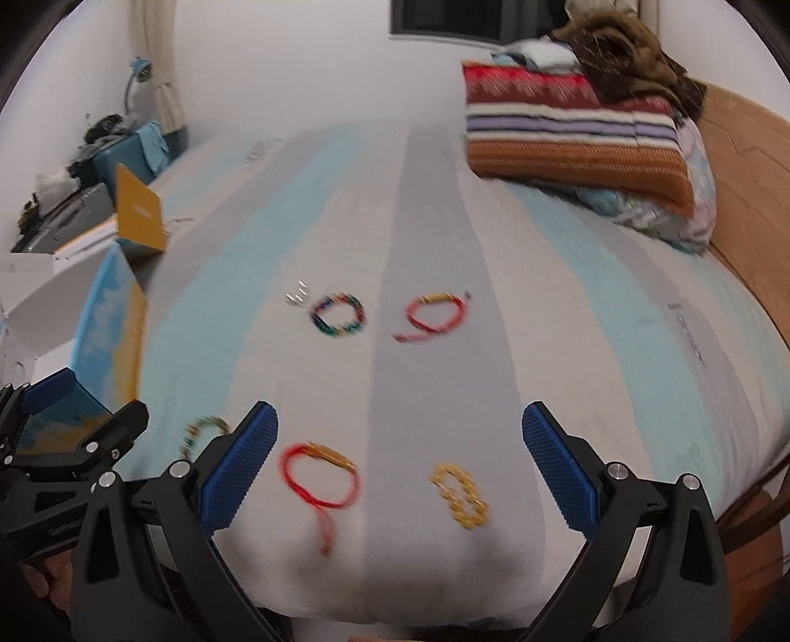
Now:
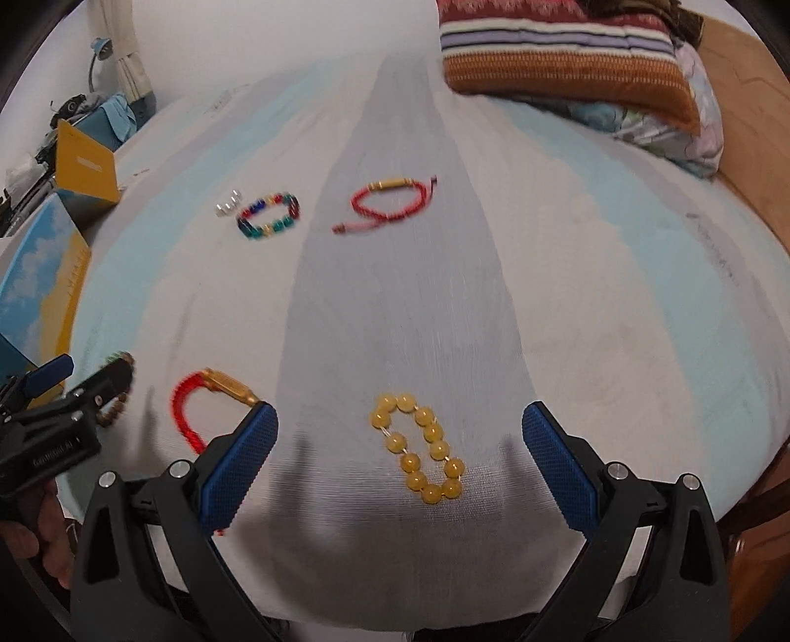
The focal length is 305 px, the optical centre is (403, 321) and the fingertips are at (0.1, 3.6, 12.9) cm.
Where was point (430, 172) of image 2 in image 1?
[463, 286]
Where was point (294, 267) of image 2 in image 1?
[368, 368]
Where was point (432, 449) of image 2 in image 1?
[469, 496]
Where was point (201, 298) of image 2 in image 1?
[291, 383]
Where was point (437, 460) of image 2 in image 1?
[472, 502]
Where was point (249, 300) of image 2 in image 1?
[336, 391]
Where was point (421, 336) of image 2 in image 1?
[462, 424]
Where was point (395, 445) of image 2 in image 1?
[446, 493]
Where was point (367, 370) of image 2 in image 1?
[427, 446]
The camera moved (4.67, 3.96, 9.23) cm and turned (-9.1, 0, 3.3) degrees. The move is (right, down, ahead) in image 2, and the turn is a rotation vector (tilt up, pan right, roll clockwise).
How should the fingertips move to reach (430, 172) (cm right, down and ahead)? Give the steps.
Same point in image 1: (463, 286)
Lens distortion: too large to triangulate
Depth: about 29.3 cm
Right of the camera: about 2.8 cm
Down from the camera: about -15.7 cm
From the fingertips = (right, down, depth) - fingertips = (2.8, -15.7, 29.3) - (0.1, 3.6, 12.9) = (2.7, -19.3, 16.4) cm
Between the fingers? no
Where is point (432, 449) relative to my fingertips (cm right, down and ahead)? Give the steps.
Same point in image 1: (469, 496)
Lens distortion: too large to triangulate
Depth: about 14.3 cm
Right of the camera: about 1.4 cm
Down from the camera: about 6.4 cm
From the fingertips = (right, down, depth) - fingertips = (1.4, 6.4, 14.3) - (0.1, 3.6, 12.9) = (1.3, 2.8, 1.4) cm
Between the fingers? no
